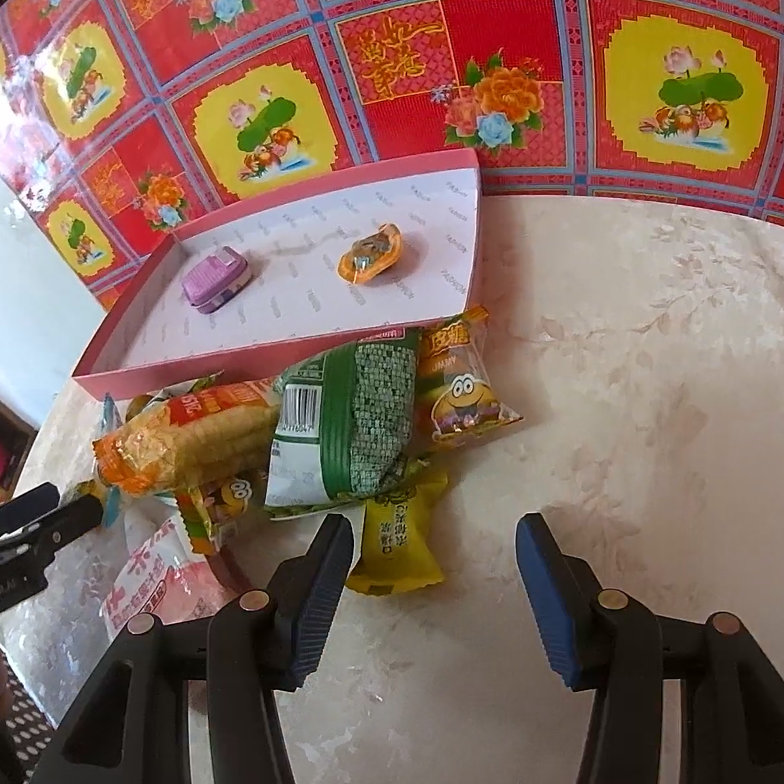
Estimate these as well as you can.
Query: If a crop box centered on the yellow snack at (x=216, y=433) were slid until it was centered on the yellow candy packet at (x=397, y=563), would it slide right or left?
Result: right
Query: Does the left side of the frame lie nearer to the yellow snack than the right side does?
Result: yes
